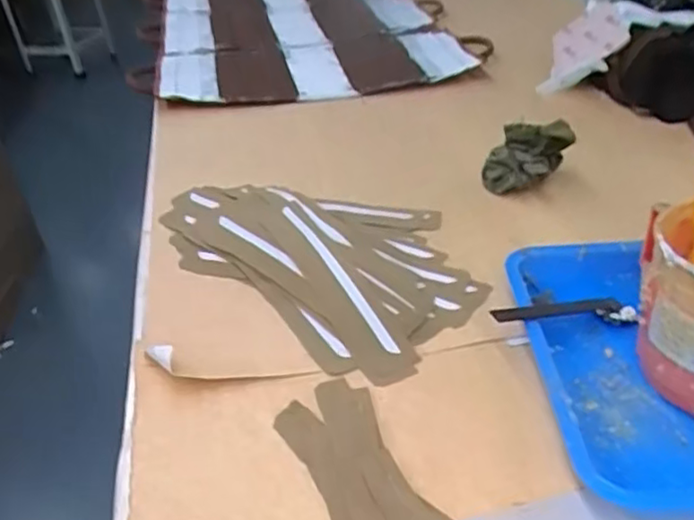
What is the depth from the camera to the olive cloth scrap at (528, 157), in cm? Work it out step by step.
Edges: (484, 186), (574, 132)
Physical span parallel to the image plane ≈ 12.0 cm
Span in pixels = √((574 - 484)² + (186 - 132)²) = 105 px
Focal length ≈ 660 px
Depth = focal length · physical span / span in pixels = 660 · 12.0 / 105 = 75.4 cm
